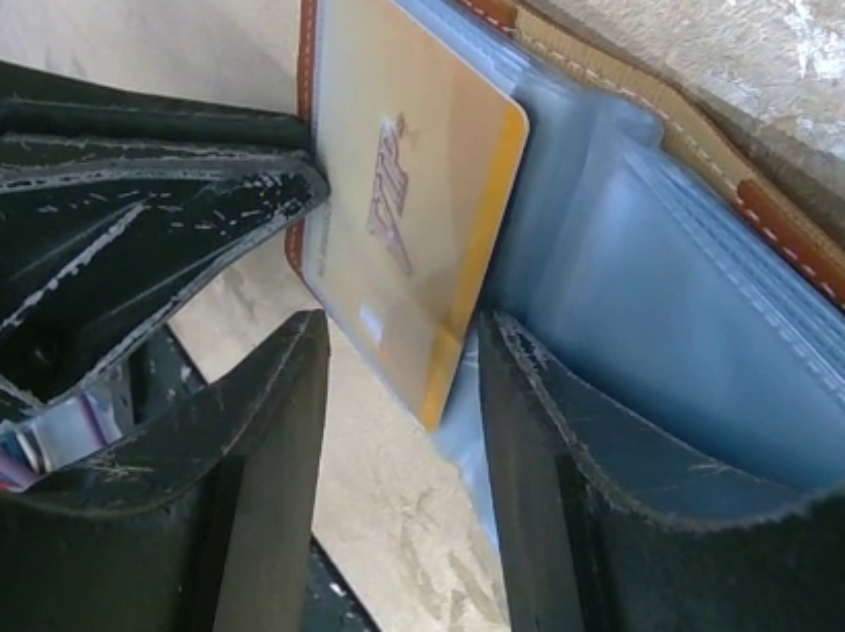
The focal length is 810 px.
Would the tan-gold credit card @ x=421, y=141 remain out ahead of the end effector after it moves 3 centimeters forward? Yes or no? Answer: no
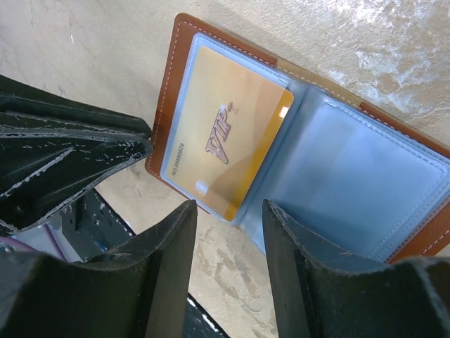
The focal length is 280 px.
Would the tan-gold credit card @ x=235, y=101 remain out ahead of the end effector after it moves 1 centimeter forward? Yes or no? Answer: yes
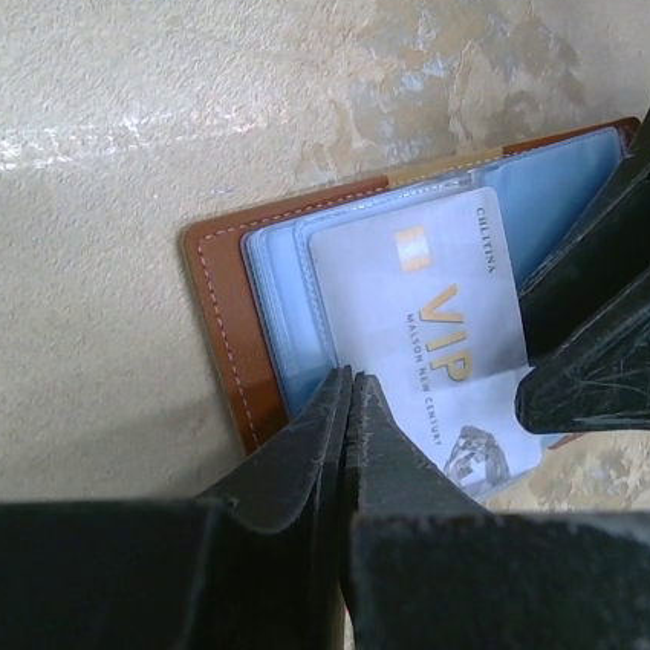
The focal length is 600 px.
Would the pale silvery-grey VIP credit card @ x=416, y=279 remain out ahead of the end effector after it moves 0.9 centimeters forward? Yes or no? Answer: yes
